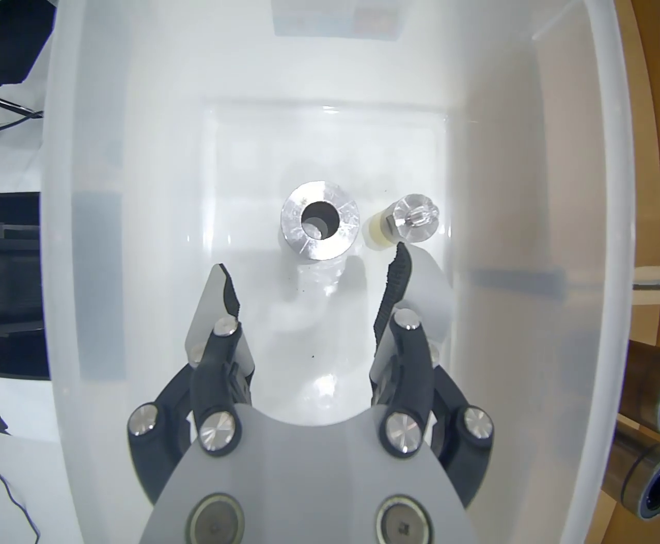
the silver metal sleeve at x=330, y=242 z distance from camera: 0.12 m.
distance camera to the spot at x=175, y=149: 0.15 m.
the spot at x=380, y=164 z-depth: 0.17 m.
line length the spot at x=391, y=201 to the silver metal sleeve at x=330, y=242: 0.08 m.
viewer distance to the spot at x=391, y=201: 0.17 m.
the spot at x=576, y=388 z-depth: 0.09 m.
